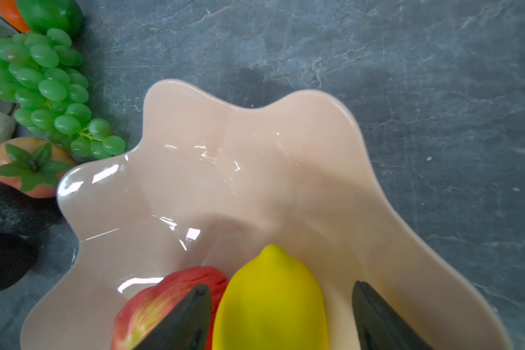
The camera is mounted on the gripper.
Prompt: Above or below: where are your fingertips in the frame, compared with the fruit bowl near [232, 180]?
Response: below

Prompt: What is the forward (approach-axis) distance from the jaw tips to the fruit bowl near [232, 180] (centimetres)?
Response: 7.3 centimetres

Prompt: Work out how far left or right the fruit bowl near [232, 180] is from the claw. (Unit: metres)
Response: left 0.034 metres

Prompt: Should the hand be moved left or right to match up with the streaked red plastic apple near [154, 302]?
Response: left

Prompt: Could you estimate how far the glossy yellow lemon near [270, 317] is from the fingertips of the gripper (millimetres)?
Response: 11 millimetres

